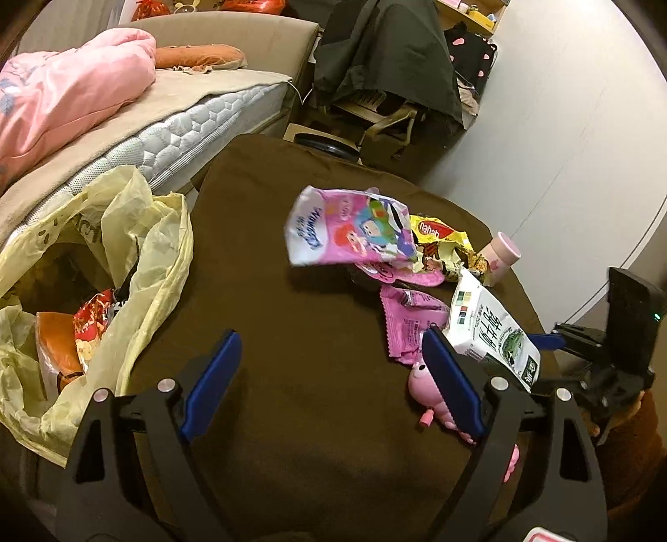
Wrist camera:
Between the table located at <292, 396> and the yellow bag located at <158, 234>, the nearer to the camera turns out to be the table.
The z-distance from the camera to the pink cartoon packet located at <345, 225> is 17.9 centimetres.
The distance between the lens and point <187, 403> is 6.1 centimetres.
The distance from the camera to point <442, 357> is 9.0 centimetres.
The range from the camera to point <469, 343> is 15.5 centimetres.
Between the table located at <292, 396> and the pink cartoon packet located at <345, 225>, the distance is 11.7 centimetres.
